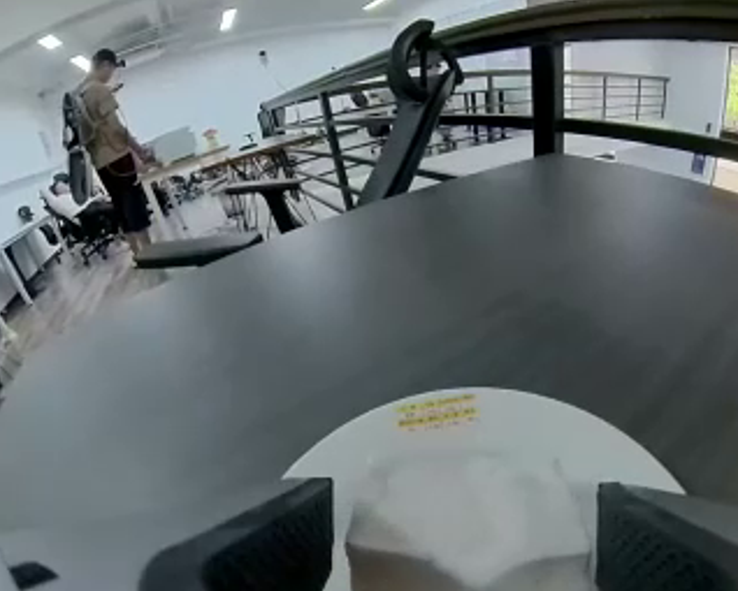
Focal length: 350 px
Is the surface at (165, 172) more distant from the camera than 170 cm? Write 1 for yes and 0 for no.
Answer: 1
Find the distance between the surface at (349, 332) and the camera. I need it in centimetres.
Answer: 23 cm
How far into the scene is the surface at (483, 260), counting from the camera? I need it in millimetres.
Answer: 267 mm
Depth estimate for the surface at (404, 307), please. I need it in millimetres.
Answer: 237 mm
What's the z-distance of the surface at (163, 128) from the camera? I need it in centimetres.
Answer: 646 cm
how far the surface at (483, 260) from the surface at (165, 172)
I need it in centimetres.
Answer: 315 cm
